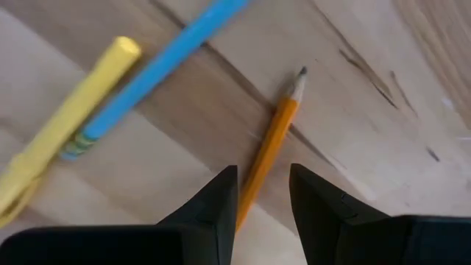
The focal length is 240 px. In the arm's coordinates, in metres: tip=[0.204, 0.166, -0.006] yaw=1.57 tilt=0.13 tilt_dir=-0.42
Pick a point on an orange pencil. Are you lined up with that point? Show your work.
Orange pencil: pixel (288, 105)
Where the gripper would land: (262, 165)
Error right in the image ≈ 0.010 m
Error up in the image ≈ 0.030 m
Image right, in the arm's axes = (cos(yaw), sin(yaw)) = (cos(1.57), sin(1.57)) = (0.001, 1.000)
Image up, in the arm's axes = (-sin(yaw), cos(yaw)) = (-1.000, 0.001)
Move = error right × image right + error up × image up = 0.010 × (0.001, 1.000) + 0.030 × (-1.000, 0.001) = (-0.030, 0.010) m
Goal = tip + move = (0.204, 0.166) + (-0.030, 0.010) = (0.174, 0.176) m
Distance to move = √((-0.030)² + 0.010²) = 0.032 m
Lined up (within 0.02 m)? 0.032 ≥ 0.02, so no
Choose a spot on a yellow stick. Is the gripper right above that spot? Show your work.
Yellow stick: pixel (20, 177)
Where the gripper would land: (262, 165)
Error right in the image ≈ -0.117 m
Error up in the image ≈ -0.006 m
Image right, in the arm's axes = (cos(yaw), sin(yaw)) = (cos(1.57), sin(1.57)) = (0.001, 1.000)
Image up, in the arm's axes = (-sin(yaw), cos(yaw)) = (-1.000, 0.001)
Move = error right × image right + error up × image up = -0.117 × (0.001, 1.000) + (-0.006) × (-1.000, 0.001) = (0.006, -0.117) m
Goal = tip + move = (0.204, 0.166) + (0.006, -0.117) = (0.210, 0.049) m
Distance to move = √(0.006² + (-0.117)²) = 0.117 m
Lined up (within 0.02 m)? 0.117 ≥ 0.02, so no
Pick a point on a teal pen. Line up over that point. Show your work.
Teal pen: pixel (199, 32)
Where the gripper would land: (262, 165)
Error right in the image ≈ -0.026 m
Error up in the image ≈ 0.059 m
Image right, in the arm's axes = (cos(yaw), sin(yaw)) = (cos(1.57), sin(1.57)) = (0.001, 1.000)
Image up, in the arm's axes = (-sin(yaw), cos(yaw)) = (-1.000, 0.001)
Move = error right × image right + error up × image up = -0.026 × (0.001, 1.000) + 0.059 × (-1.000, 0.001) = (-0.059, -0.026) m
Goal = tip + move = (0.204, 0.166) + (-0.059, -0.026) = (0.145, 0.140) m
Distance to move = √((-0.059)² + (-0.026)²) = 0.064 m
Lined up already (within 0.02 m)? 0.064 ≥ 0.02, so no
